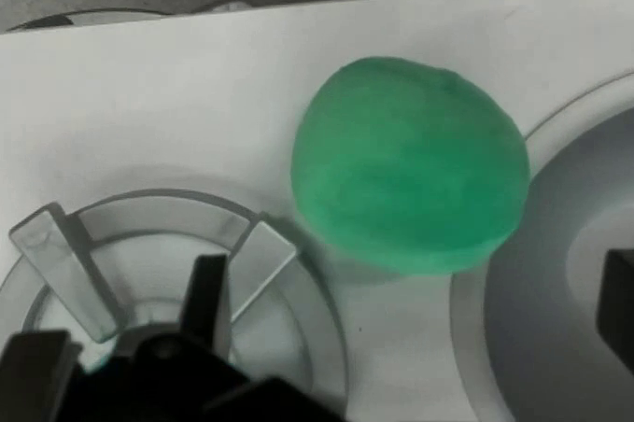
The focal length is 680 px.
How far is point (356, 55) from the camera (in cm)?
25.6
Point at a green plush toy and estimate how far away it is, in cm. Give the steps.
Location: (409, 161)
Endpoints: (296, 136), (525, 199)
Size in the image = sqrt((525 - 296)^2 + (199 - 136)^2) = 238 px
True size: about 7.7 cm
Distance from the camera = focal length * true size / size in the image = 680 * 7.7 / 238 = 22.0 cm
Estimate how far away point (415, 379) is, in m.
0.266
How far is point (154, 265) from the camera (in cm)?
25.1
